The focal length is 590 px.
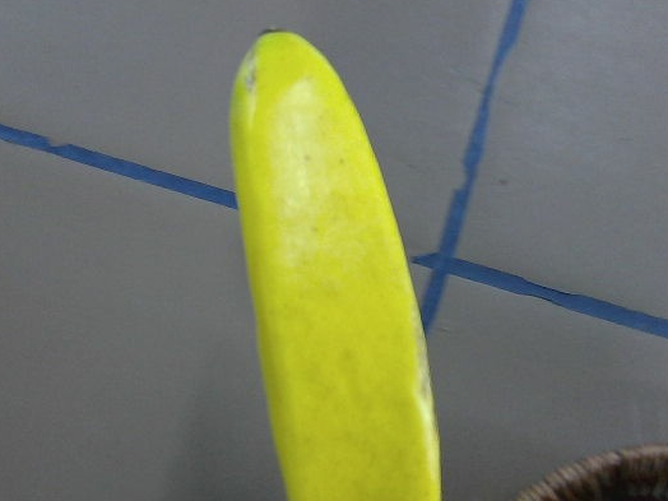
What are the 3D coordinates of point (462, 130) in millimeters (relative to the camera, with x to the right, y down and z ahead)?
(78, -73, 366)

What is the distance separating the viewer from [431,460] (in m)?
0.123

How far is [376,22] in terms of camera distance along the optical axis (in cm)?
38.9

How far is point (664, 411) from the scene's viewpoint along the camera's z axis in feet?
1.050

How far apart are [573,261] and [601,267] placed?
0.015 metres

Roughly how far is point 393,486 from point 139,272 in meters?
0.296

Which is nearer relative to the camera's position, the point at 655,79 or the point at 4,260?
the point at 655,79

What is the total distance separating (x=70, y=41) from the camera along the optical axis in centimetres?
41.8

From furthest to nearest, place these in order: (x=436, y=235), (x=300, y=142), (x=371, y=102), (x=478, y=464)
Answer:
(x=371, y=102)
(x=436, y=235)
(x=478, y=464)
(x=300, y=142)

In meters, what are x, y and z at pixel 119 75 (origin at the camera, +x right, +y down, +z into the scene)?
(-0.149, -0.121, 0.407)

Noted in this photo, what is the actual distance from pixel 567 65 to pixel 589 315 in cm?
15.1

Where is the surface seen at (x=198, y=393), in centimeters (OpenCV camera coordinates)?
(-8.3, 8.7, 35.5)

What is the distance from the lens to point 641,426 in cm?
32.0

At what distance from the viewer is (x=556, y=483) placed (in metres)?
0.310

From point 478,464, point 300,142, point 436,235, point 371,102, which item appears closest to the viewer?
point 300,142

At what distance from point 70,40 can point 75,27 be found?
1.0 centimetres

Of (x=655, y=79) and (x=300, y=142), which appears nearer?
(x=300, y=142)

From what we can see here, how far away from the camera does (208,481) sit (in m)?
0.343

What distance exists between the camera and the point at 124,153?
39.4cm

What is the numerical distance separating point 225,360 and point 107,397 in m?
0.079

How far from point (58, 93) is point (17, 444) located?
239 millimetres

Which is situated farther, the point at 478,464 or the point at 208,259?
the point at 208,259

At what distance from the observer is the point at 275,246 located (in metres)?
0.125
